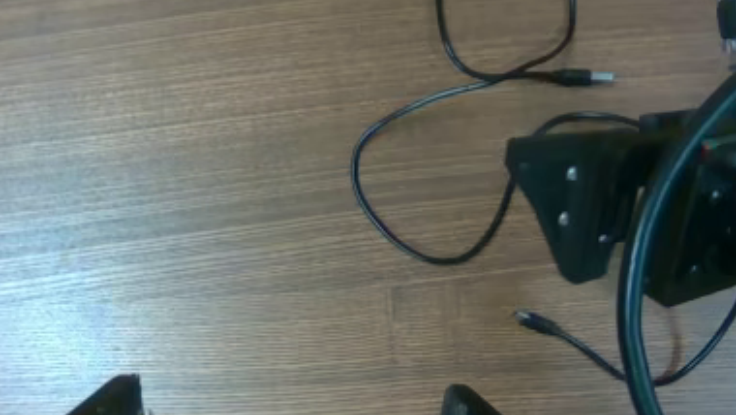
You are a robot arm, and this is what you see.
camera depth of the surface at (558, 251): 28 cm
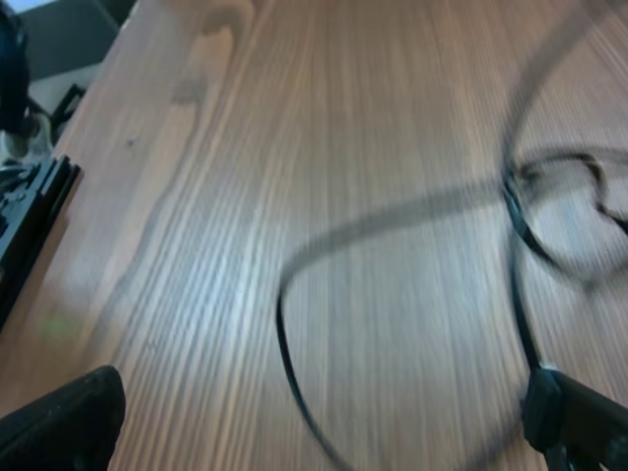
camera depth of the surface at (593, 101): 26 cm
